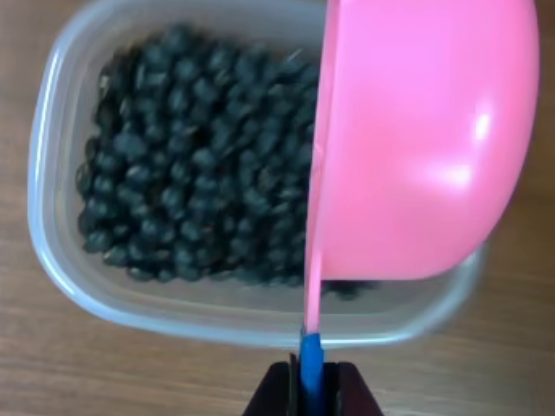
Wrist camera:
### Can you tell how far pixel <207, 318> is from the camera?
It's about 18.6 cm away.

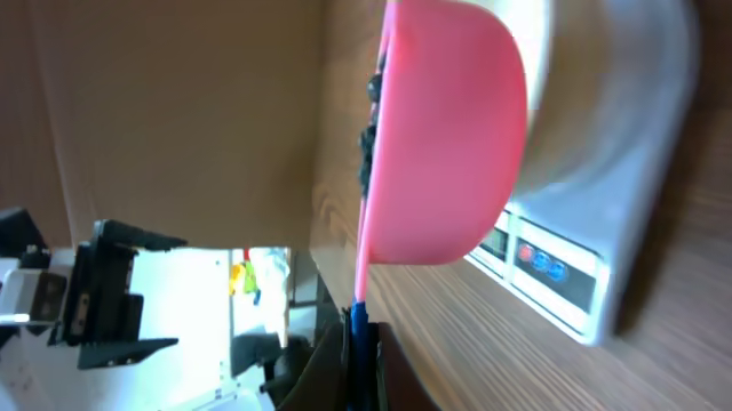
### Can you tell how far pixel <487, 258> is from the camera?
It's about 29.8 cm away.

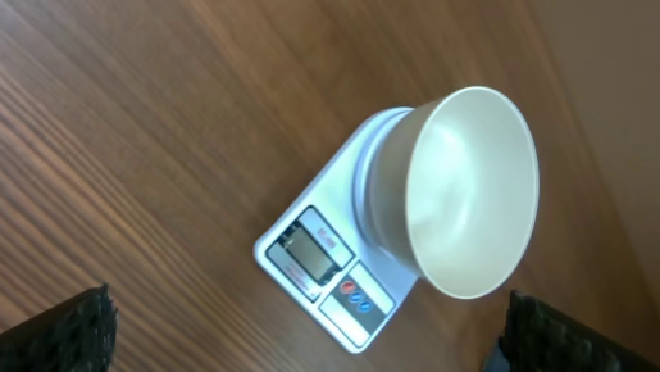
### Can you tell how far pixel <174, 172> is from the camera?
It's about 29.8 cm away.

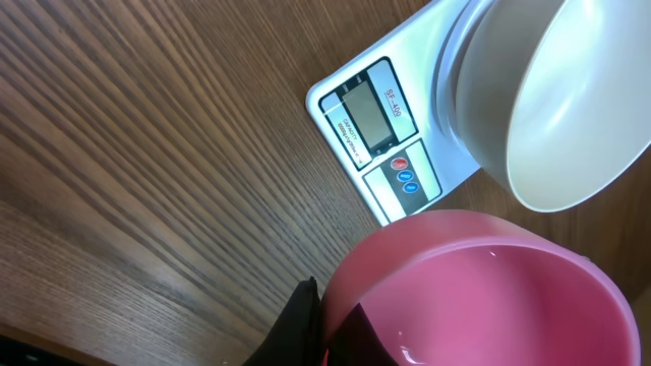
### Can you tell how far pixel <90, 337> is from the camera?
It's about 25.0 cm away.

